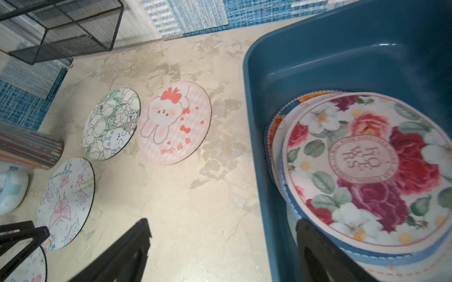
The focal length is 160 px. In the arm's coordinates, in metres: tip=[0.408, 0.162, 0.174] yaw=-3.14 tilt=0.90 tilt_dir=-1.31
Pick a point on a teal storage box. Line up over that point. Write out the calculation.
Teal storage box: pixel (254, 136)
Going straight down, the gripper lands at: (255, 219)
Error right in the image ~ 0.014 m
Error up in the image ~ 0.090 m
Image right, in the arm's axes = (cos(yaw), sin(yaw)) = (cos(-3.14), sin(-3.14)) = (-1.000, -0.002)
Image up, in the arm's axes = (-sin(yaw), cos(yaw)) = (0.002, -1.000)
Move = error right * image right + error up * image up = 0.014 * (-1.000, -0.002) + 0.090 * (0.002, -1.000) = (-0.014, -0.090) m
New position = tip + move = (0.408, 0.162) + (-0.014, -0.090) = (0.394, 0.072) m
Length of the move = sqrt((-0.014)**2 + (-0.090)**2) = 0.091 m
Already lined up (within 0.02 m)? 0.091 >= 0.02, so no
